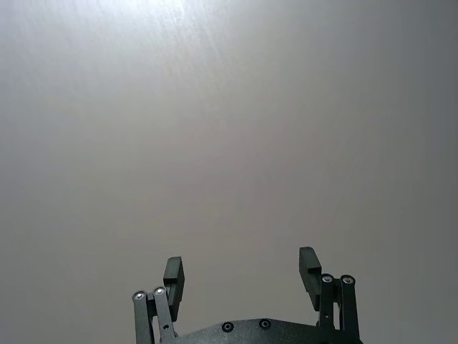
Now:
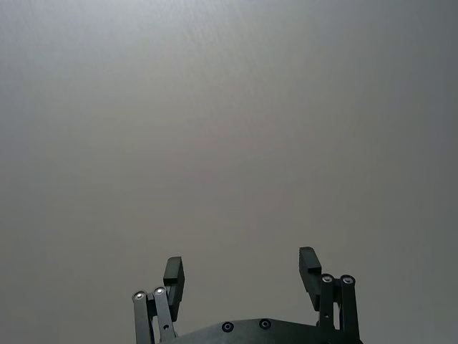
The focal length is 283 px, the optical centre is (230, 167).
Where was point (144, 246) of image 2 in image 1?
[103, 279]
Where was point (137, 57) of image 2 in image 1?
[117, 91]
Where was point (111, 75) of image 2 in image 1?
[89, 105]
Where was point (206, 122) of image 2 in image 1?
[178, 155]
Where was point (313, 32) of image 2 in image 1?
[284, 79]
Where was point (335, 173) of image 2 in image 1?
[303, 213]
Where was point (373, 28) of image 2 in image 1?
[339, 79]
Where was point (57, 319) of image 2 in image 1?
out of view
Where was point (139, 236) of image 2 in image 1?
[98, 269]
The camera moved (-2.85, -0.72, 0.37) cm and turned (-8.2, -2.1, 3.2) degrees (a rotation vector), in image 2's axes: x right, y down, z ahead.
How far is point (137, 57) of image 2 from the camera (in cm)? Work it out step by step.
Match in image 1: (117, 91)
Lens distortion: small
Corrected for the turn = (117, 91) rotated by (8.2, 2.1, -3.2) degrees = (118, 54)
Shift in x = 118 − 137 = -19 px
Pixels from centre = 118 − 230 = -112 px
Depth = (focal length × move right − pixels from centre × move ahead) / shift = (283 × (-2.85) − (-112) × 0.37) / (-19) = (-806.55 − (-41.44)) / (-19) = -765.11 / (-19) = 40.3 cm
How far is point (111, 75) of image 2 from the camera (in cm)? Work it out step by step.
Match in image 1: (89, 105)
Lens distortion: small
Corrected for the turn = (89, 105) rotated by (8.2, 2.1, -3.2) degrees = (92, 70)
Shift in x = 92 − 111 = -19 px
Pixels from centre = 92 − 230 = -138 px
Depth = (focal length × move right − pixels from centre × move ahead) / shift = (283 × (-2.85) − (-138) × 0.37) / (-19) = (-806.55 − (-51.06)) / (-19) = -755.49 / (-19) = 39.8 cm
